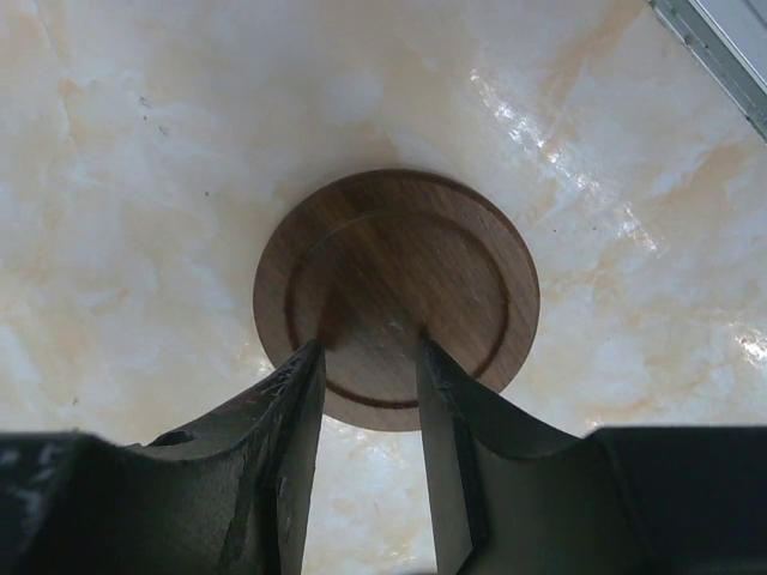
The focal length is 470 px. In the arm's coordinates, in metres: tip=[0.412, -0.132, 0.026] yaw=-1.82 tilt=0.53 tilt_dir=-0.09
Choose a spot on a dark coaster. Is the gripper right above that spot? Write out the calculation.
Dark coaster: pixel (396, 276)
Where the gripper would land: (373, 347)
Offset right in the picture ≈ 0.007 m
Offset up in the picture ≈ 0.025 m
Picture right, in the arm's axes = (cos(yaw), sin(yaw)) = (cos(-1.82), sin(-1.82)) = (-0.247, -0.969)
Picture up, in the arm's axes = (-sin(yaw), cos(yaw)) = (0.969, -0.247)
Move = offset right * picture right + offset up * picture up = 0.007 * (-0.247, -0.969) + 0.025 * (0.969, -0.247) = (0.022, -0.013) m
New position = tip + move = (0.412, -0.132) + (0.022, -0.013) = (0.434, -0.145) m
Distance to move = sqrt(0.022^2 + (-0.013)^2) = 0.026 m
Lined up (within 0.02 m)? 0.026 >= 0.02, so no
